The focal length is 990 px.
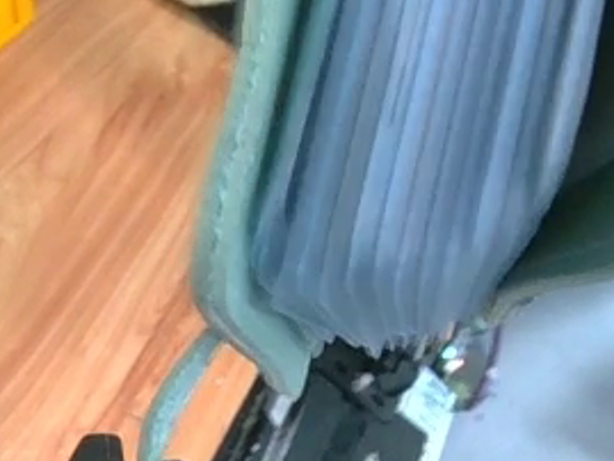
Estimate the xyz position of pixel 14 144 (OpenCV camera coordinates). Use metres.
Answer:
(-0.167, -0.049, 0.553)

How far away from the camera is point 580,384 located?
0.838 m

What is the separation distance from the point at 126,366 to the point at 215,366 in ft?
0.207

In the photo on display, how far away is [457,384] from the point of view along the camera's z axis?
0.728m

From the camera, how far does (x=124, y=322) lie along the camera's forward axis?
1.805 ft

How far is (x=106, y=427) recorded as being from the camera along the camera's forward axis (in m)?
0.512

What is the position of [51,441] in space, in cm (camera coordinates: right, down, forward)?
(-13.1, 10.8, 48.6)

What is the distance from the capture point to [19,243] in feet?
1.726

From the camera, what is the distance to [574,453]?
79.2 cm

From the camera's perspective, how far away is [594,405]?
0.839 m

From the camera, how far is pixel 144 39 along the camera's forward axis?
0.662 metres

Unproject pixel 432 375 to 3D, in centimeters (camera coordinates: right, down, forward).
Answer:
(8.6, 10.4, 71.4)

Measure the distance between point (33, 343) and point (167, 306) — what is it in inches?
3.83

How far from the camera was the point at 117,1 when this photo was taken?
659 millimetres
